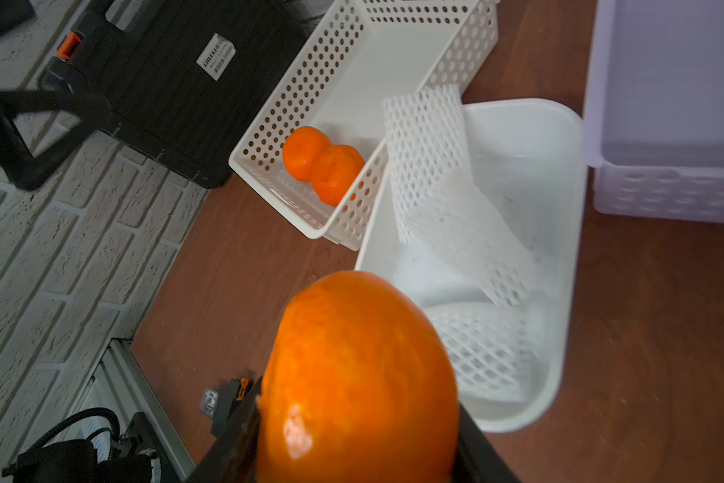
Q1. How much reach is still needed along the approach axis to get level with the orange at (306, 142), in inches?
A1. About 13.7 inches, forward only.

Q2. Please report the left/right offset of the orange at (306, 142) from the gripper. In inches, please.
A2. My estimate is 2.6 inches left.

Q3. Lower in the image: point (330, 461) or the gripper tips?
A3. In the image, point (330, 461) appears lower than the gripper tips.

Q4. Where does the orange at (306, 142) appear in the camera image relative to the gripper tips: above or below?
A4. The orange at (306, 142) appears above the gripper tips in the camera image.

